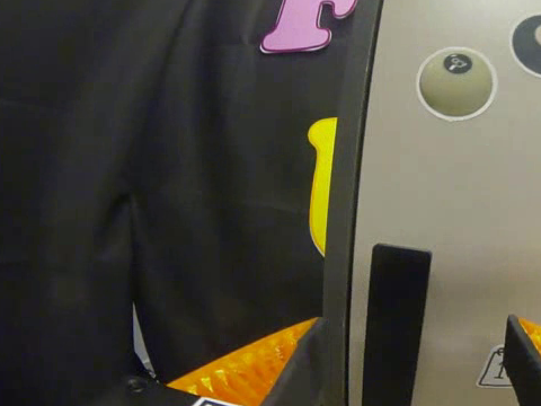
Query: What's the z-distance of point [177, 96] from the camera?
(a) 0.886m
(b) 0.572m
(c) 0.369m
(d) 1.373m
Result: a
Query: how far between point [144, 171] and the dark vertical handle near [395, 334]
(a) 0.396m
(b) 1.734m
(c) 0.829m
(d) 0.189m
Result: c
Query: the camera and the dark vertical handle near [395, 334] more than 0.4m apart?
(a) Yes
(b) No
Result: b
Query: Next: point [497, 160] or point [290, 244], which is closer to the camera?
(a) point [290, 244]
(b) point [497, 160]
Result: b
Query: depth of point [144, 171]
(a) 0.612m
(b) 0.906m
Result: b
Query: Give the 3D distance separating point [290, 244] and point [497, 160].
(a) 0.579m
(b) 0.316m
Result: a
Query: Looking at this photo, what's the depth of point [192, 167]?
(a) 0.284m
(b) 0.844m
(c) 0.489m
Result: b
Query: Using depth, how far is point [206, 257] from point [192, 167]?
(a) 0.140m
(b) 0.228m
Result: b
